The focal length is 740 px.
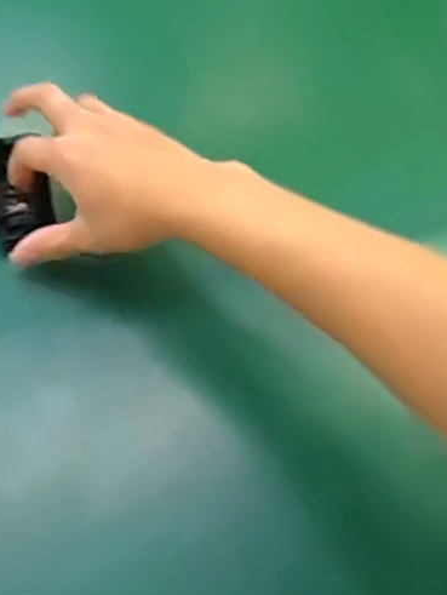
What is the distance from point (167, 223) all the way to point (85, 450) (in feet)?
0.468

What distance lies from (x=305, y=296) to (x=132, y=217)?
0.102 metres

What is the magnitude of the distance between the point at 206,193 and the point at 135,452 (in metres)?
0.161

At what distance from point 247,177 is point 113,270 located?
0.131 meters

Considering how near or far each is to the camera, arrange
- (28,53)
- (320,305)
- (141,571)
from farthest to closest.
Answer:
(28,53) → (141,571) → (320,305)

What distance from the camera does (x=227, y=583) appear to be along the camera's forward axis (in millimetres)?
434

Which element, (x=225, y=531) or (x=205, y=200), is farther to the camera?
(x=225, y=531)

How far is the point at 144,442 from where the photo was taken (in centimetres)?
44.7

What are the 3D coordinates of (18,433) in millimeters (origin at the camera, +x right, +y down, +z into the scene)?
(-117, 77, 422)

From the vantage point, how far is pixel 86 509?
425 millimetres

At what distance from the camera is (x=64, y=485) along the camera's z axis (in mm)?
425

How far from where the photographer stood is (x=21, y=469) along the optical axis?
0.419 metres

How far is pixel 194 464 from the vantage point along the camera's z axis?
0.455 meters

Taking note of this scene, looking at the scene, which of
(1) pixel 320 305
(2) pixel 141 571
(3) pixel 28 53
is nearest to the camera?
(1) pixel 320 305

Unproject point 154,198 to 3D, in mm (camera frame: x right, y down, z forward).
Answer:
(-37, -54, 393)

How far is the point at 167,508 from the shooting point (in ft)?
1.446

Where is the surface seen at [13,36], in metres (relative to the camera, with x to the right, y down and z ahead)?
(-0.242, -0.301, 0.819)

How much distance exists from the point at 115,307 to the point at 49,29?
1.558 ft

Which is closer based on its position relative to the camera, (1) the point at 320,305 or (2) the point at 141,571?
(1) the point at 320,305

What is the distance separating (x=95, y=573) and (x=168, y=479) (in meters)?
0.066

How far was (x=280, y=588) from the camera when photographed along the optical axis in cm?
43.5

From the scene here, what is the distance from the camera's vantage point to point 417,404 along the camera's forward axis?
365 millimetres
